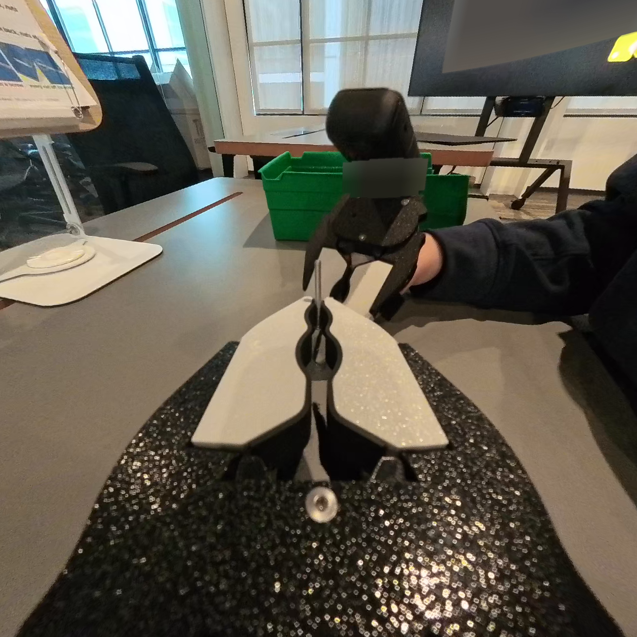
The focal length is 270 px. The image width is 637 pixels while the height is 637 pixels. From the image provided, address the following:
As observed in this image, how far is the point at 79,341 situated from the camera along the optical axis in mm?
249

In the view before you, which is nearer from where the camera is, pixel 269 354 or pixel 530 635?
pixel 530 635

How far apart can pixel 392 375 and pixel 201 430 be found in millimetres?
56

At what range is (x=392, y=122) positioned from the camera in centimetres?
14.4

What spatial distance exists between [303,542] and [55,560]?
16.8 cm

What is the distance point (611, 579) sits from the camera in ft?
0.405

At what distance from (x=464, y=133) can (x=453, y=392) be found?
4.111 metres

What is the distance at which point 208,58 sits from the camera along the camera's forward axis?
10.533 ft

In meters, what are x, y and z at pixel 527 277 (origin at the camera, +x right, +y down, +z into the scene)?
(0.209, -0.041, 0.268)

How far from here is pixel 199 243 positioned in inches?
16.97

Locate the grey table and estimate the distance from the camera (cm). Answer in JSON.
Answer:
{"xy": [138, 344], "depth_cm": 24.5}

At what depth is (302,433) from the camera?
7.2 centimetres

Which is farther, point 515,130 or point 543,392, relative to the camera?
point 515,130

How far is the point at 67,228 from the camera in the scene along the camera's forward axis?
410 mm

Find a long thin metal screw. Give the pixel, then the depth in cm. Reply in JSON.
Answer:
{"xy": [318, 282], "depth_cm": 13.0}

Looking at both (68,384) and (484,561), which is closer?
(484,561)

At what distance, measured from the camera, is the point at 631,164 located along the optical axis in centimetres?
22.8

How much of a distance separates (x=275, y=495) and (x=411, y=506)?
0.084 ft

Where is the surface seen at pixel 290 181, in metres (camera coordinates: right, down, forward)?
(-0.038, -0.188, 0.369)
